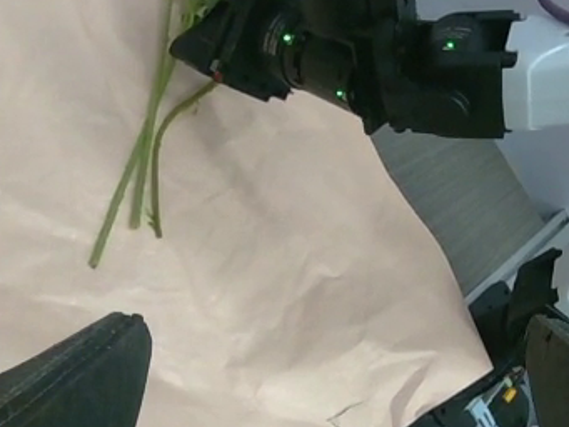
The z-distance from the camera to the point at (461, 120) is 41 centimeters.
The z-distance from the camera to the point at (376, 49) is 41 centimeters.
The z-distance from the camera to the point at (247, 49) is 51 centimeters.
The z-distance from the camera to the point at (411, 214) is 69 centimeters.
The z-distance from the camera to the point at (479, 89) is 39 centimeters.
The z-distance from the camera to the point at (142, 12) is 60 centimeters.
